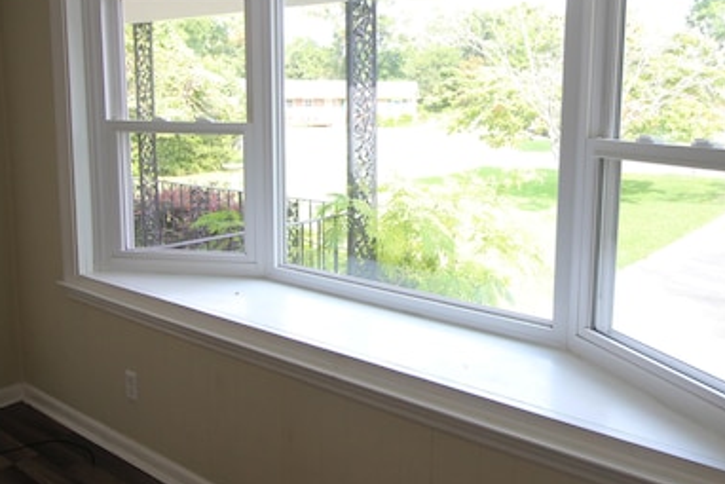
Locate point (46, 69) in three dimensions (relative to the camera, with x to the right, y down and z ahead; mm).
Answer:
(-1421, -793, 2931)

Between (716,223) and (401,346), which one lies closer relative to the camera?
(716,223)

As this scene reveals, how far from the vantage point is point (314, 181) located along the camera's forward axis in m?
2.66

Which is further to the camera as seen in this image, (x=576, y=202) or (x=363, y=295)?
(x=363, y=295)

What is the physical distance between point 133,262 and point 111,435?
0.76 m

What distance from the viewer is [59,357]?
10.5ft

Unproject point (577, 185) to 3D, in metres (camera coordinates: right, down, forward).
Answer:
(0.66, -0.17, 1.82)

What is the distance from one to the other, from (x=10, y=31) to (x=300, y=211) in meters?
1.69

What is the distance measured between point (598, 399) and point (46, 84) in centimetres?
270

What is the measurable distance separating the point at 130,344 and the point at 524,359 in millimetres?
1704

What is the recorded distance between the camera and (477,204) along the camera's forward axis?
215cm

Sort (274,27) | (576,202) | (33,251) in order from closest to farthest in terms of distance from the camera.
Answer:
(576,202), (274,27), (33,251)

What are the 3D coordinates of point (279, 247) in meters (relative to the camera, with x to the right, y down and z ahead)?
(-0.36, 0.02, 2.84)

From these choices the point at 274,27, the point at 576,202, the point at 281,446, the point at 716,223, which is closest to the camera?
the point at 716,223

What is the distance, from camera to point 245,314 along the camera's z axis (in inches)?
93.8

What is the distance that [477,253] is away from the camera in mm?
2167

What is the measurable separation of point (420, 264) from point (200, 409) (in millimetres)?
1006

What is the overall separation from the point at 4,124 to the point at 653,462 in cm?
323

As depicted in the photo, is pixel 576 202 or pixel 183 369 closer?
pixel 576 202

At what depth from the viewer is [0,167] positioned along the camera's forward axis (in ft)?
10.7

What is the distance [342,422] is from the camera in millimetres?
2021

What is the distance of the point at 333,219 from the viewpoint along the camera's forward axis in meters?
2.62

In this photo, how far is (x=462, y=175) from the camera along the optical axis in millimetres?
2169
